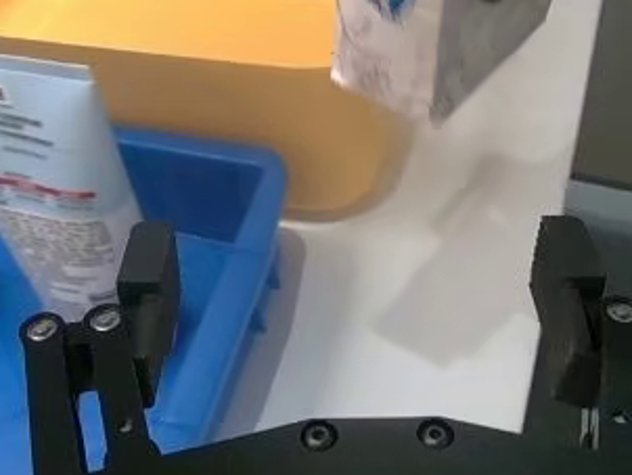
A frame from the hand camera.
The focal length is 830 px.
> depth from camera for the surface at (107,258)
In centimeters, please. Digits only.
31.3
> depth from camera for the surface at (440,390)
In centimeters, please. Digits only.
38.0
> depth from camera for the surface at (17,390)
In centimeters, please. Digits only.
39.5
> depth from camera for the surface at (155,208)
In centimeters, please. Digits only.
42.1
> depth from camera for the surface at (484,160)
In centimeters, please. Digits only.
45.5
